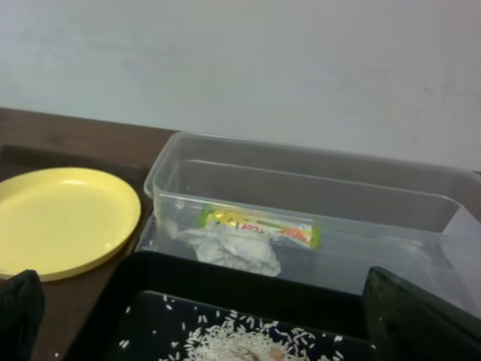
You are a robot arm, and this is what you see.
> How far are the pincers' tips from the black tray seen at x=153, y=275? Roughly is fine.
roughly 21 centimeters
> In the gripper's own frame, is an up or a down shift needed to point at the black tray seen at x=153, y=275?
down
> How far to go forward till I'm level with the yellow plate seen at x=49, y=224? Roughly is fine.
roughly 23 centimeters
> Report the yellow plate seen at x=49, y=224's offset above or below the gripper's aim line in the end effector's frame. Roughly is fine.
12 centimeters down
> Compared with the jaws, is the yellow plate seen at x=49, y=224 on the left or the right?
left
